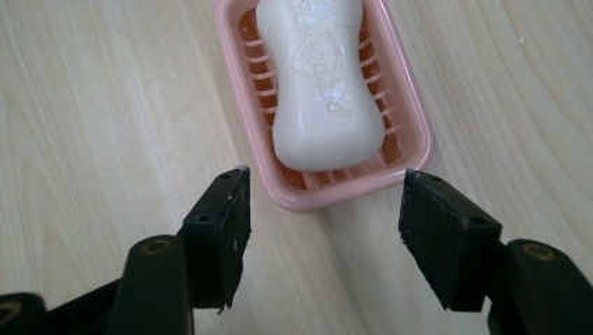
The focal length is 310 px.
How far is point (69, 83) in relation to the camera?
18.4 cm

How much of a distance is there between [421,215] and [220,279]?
2.27 inches

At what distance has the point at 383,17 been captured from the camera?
14.9cm

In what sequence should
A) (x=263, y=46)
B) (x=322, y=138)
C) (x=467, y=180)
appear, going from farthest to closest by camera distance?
(x=467, y=180), (x=263, y=46), (x=322, y=138)

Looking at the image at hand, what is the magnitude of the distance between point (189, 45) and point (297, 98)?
0.096m

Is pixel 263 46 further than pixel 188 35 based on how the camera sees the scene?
No

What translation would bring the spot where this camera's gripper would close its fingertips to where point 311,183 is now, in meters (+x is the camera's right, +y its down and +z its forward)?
(-0.001, 0.001, 0.036)

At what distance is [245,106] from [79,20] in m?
0.135

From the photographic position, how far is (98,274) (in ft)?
0.563

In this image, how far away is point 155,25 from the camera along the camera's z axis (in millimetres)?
186

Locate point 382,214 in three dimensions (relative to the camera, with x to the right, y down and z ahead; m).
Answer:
(0.049, 0.027, 0.171)

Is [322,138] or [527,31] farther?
[527,31]

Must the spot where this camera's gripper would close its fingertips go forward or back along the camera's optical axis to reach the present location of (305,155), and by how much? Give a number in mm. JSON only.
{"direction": "forward", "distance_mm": 19}

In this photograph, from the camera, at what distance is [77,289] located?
171mm

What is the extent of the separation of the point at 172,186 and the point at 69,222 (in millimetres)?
64

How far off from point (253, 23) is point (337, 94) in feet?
0.212

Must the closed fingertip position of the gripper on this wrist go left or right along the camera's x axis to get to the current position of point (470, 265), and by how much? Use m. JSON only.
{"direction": "right", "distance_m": 0.032}

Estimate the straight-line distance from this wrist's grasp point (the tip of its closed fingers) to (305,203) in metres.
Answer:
0.029

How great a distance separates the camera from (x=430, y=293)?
16.6 cm

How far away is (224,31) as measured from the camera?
0.149 m

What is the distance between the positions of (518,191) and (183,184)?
0.190 meters

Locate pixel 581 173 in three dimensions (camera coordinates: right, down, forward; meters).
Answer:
(0.160, 0.004, 0.170)

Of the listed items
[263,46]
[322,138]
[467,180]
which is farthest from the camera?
[467,180]

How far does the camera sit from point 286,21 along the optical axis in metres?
0.133

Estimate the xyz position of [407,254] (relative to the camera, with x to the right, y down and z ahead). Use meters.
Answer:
(0.062, 0.049, 0.168)

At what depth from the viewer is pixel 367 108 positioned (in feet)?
0.424
